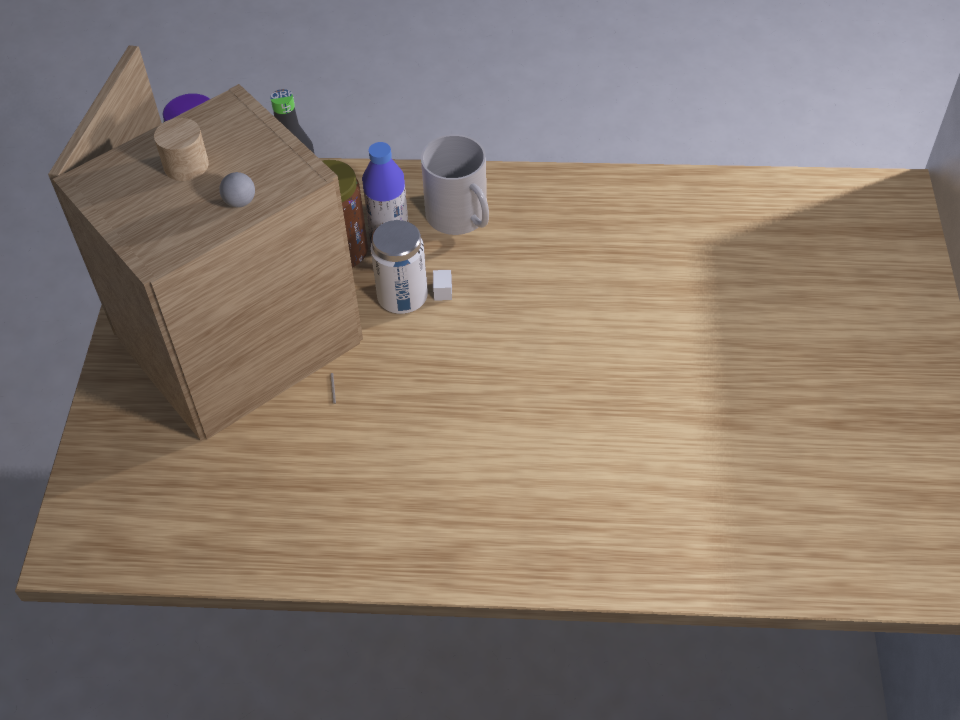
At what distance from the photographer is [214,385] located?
154.2 centimetres

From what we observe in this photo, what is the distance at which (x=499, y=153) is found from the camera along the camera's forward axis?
2.817 m

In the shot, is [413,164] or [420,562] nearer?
[420,562]

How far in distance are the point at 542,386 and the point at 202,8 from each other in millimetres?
1947

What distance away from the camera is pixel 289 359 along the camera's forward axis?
1.610m

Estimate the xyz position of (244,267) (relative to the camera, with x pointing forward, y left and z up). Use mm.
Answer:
(1440, 273, 107)

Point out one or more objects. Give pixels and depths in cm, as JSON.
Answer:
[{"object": "cylinder", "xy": [181, 149], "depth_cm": 141.4}, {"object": "mug", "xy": [455, 195], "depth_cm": 174.6}]

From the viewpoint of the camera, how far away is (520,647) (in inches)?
82.46

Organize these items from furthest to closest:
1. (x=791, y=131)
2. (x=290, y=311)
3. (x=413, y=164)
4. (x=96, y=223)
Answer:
1. (x=791, y=131)
2. (x=413, y=164)
3. (x=290, y=311)
4. (x=96, y=223)

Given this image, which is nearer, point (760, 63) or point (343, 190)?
point (343, 190)

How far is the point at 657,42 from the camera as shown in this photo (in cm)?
304.1

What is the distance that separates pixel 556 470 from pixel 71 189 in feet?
2.211

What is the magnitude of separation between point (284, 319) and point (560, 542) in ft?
1.438

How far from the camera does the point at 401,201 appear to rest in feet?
5.674

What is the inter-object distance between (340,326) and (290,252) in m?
0.186

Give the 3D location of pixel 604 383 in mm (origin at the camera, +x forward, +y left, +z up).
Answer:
(1643, -165, -31)

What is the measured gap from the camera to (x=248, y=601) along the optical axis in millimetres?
1470

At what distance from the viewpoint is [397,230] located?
165.0 cm
